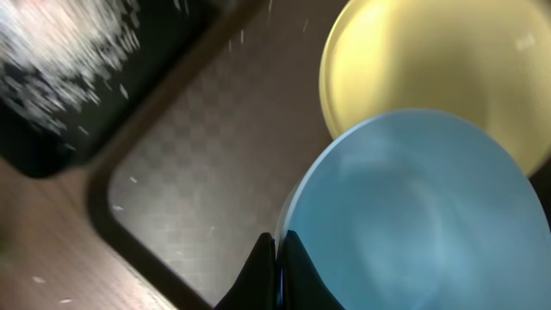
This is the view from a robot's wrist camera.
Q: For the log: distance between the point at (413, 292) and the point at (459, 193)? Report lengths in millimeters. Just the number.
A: 50
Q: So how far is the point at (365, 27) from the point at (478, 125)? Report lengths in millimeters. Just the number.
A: 122
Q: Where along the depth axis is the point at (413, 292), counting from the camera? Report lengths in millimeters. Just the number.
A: 128
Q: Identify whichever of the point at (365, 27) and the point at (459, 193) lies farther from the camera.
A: point at (365, 27)
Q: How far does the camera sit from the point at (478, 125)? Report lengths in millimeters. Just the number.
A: 227
